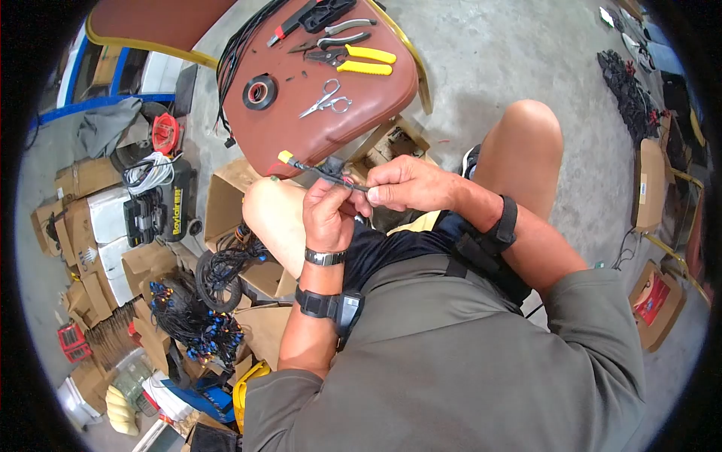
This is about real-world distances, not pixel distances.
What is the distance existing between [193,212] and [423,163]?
1470 millimetres

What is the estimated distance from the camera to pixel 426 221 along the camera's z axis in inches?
22.33

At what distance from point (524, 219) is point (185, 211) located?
4.879 feet

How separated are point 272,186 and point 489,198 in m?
0.348

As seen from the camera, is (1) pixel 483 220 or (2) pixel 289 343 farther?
(2) pixel 289 343

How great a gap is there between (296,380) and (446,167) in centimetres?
74.6

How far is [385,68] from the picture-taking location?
298mm

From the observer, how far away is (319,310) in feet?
1.029

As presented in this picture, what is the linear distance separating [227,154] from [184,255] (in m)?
0.897

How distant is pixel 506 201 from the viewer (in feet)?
0.862

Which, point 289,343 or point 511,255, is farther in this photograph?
point 289,343

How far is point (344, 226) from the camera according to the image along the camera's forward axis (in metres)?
0.333

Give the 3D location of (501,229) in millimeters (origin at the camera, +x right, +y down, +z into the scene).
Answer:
(170, -1, 257)

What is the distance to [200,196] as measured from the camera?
110.6 cm

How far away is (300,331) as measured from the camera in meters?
0.315

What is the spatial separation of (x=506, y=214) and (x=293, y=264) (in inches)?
14.48

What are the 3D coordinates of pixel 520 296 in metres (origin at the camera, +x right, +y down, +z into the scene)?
(0.280, 0.122, 0.341)

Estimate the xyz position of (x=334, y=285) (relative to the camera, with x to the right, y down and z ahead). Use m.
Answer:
(-0.048, 0.082, 0.332)

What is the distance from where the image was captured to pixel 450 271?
33.2 cm

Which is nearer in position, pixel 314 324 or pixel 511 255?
pixel 511 255

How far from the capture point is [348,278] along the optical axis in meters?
0.420
